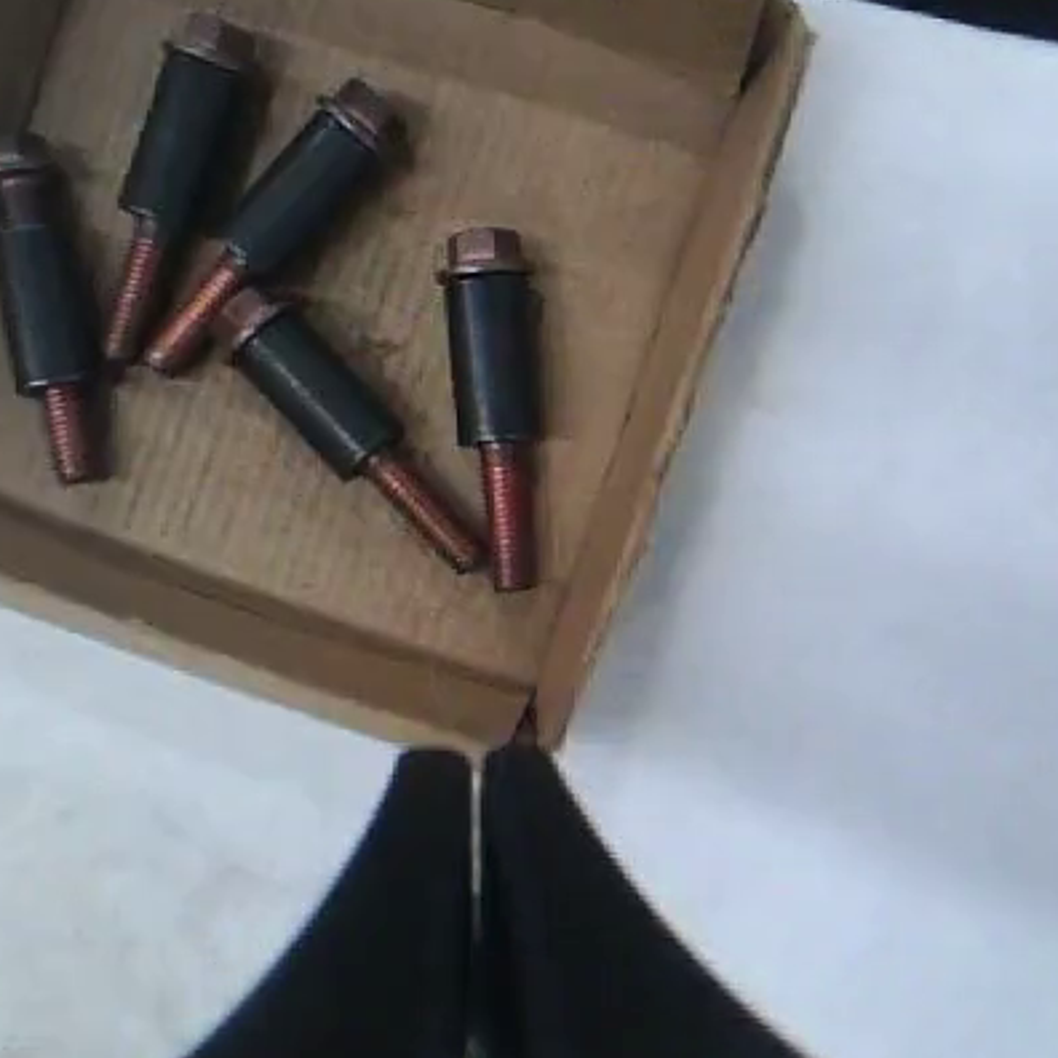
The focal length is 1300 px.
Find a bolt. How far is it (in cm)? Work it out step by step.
Pixel: (308, 183)
Endpoints: (151, 364), (382, 97)
Apparent size = sqrt((382 - 151)^2 + (364 - 97)^2) = 353 px
Real size: about 8.0 cm
Distance from the camera = focal length * real size / apparent size = 1300 * 8.0 / 353 = 29.5 cm
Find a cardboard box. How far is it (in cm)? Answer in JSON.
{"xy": [589, 68], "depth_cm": 30.1}
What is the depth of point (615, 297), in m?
0.301
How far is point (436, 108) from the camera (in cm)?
30.7
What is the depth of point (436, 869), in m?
0.092
